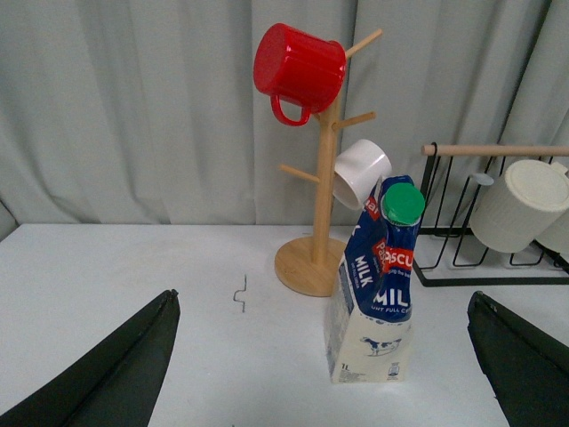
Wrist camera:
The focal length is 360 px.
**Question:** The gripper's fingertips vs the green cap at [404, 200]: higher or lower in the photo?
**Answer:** In the photo, the gripper's fingertips appear lower than the green cap at [404, 200].

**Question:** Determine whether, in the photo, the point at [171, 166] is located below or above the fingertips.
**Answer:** The point at [171, 166] appears above the fingertips in the photo.

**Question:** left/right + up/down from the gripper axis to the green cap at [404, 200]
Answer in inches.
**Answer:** The gripper should go 3.1 inches to the right and 1.9 inches down.

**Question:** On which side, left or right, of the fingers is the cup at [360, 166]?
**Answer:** I'd say right.

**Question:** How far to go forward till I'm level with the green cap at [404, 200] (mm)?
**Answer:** Close to 154 millimetres.

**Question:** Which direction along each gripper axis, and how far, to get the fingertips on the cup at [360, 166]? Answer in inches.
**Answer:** In the end effector's own frame, reaching the cup at [360, 166] takes a move of 3.3 inches to the right, 3.7 inches down and 13.1 inches forward.

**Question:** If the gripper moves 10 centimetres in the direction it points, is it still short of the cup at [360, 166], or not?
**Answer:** Yes.

